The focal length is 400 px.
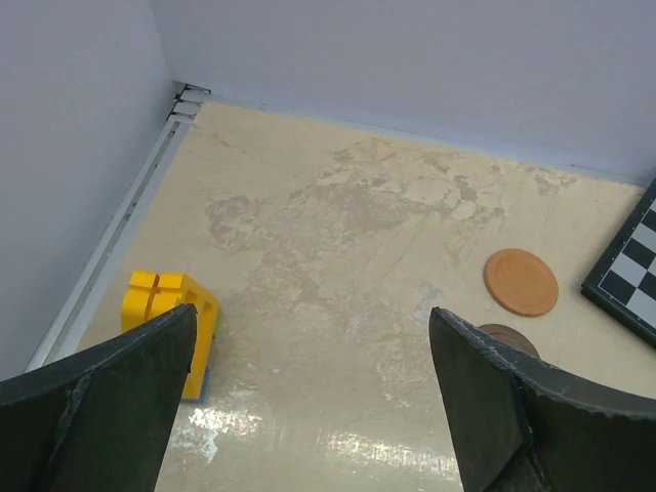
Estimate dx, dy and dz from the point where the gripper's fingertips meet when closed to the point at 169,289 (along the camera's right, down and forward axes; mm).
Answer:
(-107, 4, 129)

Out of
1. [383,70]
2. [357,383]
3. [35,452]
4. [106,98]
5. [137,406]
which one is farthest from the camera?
[383,70]

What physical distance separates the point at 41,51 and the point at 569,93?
612 mm

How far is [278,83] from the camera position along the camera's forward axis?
1.954ft

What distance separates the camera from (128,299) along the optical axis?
27.1 centimetres

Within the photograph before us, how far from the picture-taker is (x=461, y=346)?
11.3cm

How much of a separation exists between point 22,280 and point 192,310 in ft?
1.126

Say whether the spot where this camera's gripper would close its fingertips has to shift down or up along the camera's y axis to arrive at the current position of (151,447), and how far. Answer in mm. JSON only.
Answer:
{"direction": "down", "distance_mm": 30}

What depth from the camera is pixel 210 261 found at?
1.487 feet

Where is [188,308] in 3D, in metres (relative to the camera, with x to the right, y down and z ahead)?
(-0.051, 0.021, 0.140)

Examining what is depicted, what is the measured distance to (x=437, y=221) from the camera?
52.0cm

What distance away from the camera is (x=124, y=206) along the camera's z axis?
50.2cm

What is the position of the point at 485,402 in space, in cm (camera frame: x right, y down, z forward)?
(3.7, 3.7, 9.6)

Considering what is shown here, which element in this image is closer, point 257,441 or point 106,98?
point 257,441

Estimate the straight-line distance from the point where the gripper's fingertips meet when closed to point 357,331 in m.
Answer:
0.290

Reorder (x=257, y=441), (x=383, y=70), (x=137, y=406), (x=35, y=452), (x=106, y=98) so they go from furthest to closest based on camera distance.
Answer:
(x=383, y=70) > (x=106, y=98) > (x=257, y=441) > (x=137, y=406) > (x=35, y=452)

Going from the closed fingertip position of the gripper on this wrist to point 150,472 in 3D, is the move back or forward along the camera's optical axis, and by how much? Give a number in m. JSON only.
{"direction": "back", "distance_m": 0.039}

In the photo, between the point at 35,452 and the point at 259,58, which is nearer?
the point at 35,452

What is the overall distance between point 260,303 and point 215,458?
0.153 metres

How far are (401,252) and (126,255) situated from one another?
1.043ft

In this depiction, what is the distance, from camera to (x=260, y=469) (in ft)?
1.151

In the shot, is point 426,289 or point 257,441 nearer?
point 257,441

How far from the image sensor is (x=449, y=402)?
124 mm

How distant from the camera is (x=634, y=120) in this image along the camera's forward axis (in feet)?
1.826

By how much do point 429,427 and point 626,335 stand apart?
0.271 metres

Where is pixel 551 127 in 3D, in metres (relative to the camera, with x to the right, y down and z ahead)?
(0.321, -0.180, 0.586)
